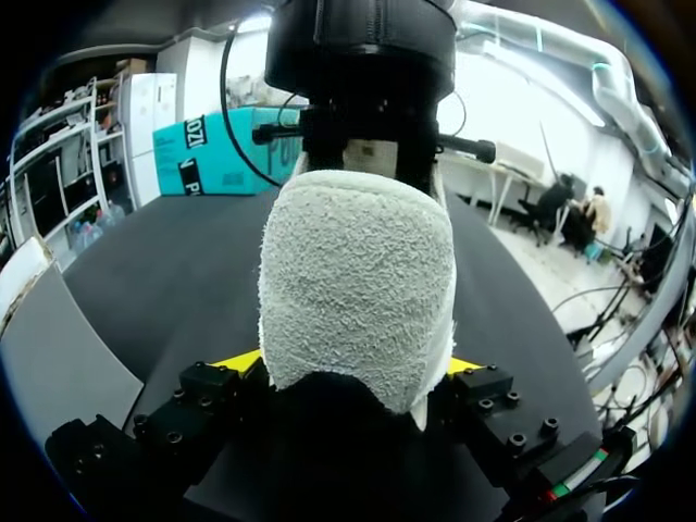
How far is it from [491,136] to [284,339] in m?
3.66

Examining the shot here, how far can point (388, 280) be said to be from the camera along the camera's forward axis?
6.0 cm

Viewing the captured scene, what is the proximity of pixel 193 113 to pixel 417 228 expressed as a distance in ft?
12.26

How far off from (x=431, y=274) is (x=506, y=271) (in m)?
0.26

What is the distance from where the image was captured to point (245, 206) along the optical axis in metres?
0.33

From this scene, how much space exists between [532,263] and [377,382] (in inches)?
104.14

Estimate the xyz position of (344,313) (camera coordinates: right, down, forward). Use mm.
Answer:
(-1, 13, 62)

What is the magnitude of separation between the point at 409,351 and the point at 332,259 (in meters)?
0.04

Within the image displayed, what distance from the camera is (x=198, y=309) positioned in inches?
6.03

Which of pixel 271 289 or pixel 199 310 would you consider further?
pixel 199 310

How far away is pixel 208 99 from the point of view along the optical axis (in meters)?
2.22

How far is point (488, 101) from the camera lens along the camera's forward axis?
2147 millimetres

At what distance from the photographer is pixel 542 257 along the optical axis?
2.04 metres

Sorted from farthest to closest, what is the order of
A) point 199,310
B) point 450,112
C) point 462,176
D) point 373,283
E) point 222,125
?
point 462,176
point 450,112
point 222,125
point 199,310
point 373,283

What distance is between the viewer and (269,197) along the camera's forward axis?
361 mm

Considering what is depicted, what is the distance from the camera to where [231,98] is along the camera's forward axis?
7.793 feet

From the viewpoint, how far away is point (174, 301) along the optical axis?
0.507ft

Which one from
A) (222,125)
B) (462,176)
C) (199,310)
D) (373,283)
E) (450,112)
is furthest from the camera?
(462,176)

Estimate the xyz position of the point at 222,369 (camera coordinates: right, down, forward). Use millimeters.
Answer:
(-50, 40, 74)

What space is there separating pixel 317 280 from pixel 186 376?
0.202 feet

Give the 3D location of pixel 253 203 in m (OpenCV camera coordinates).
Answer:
(-0.152, -0.102, 0.336)

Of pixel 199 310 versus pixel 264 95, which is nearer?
pixel 199 310
